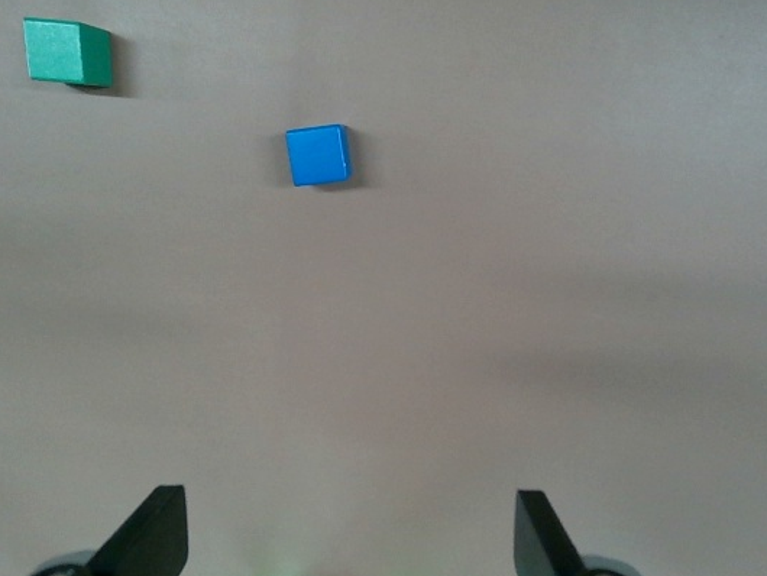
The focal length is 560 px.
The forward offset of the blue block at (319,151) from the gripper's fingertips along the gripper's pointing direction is 0.359 m.
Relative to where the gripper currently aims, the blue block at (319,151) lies 0.053 m left and 0.152 m up.
